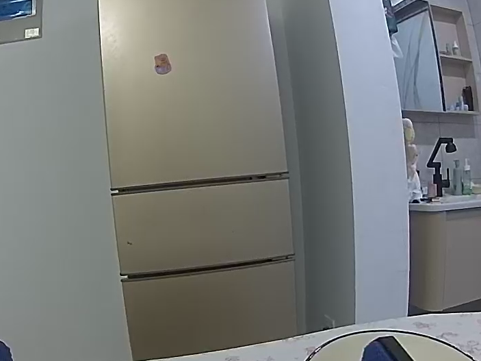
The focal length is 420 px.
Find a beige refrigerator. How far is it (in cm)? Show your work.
Location: (197, 158)
Edge pixels: (109, 150), (282, 134)
Apparent span = √((282 − 109)² + (150 − 134)²) = 174 px
Real span ≈ 51.2 cm
Depth = focal length × real span / apparent span = 420 × 51.2 / 174 = 123.6 cm
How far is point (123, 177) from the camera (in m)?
1.173
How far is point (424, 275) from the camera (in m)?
1.447
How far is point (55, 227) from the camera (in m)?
1.660
